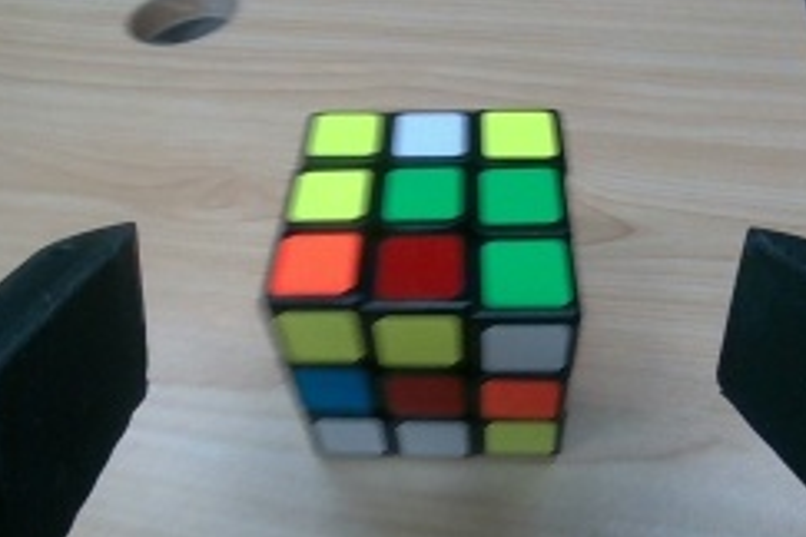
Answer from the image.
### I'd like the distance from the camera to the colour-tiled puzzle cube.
about 0.126 metres

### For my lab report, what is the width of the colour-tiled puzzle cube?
about 0.054 metres

